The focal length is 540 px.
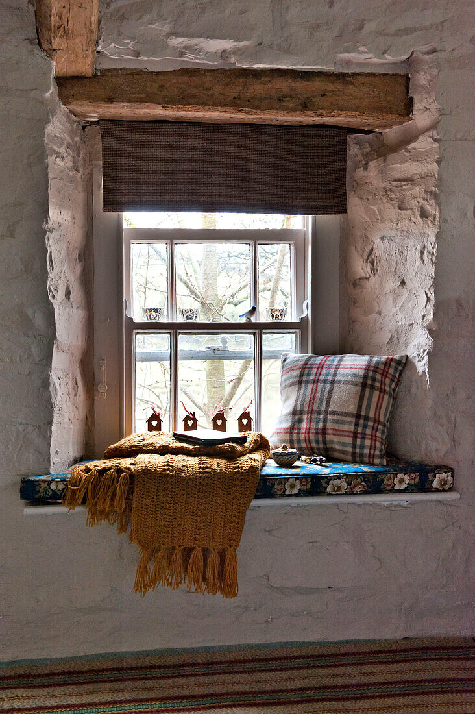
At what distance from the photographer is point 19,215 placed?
2074 mm

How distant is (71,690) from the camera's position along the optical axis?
1.94 m

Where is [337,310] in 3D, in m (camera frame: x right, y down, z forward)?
(0.50, -0.23, 2.68)

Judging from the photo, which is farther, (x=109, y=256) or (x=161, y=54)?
(x=109, y=256)

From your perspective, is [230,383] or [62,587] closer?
[62,587]

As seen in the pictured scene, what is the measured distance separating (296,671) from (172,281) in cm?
175

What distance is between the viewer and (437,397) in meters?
2.22

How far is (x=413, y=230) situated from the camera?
2316 mm

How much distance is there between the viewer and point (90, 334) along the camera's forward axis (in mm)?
2566

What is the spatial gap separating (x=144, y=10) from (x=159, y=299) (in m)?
1.19

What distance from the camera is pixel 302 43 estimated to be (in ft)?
6.98

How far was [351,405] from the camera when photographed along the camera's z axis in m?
2.34

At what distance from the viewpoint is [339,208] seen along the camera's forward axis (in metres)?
2.50

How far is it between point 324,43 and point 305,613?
2.26m

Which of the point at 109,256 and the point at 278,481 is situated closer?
the point at 278,481

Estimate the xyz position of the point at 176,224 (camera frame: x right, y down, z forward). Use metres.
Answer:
(-0.30, -0.65, 2.65)

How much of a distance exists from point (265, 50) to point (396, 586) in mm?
2188

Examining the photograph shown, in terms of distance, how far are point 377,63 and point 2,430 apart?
2.10 metres

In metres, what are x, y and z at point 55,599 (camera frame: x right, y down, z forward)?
(-0.69, 0.92, 2.07)

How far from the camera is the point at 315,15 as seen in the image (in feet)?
6.96

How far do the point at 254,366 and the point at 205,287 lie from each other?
0.46 metres
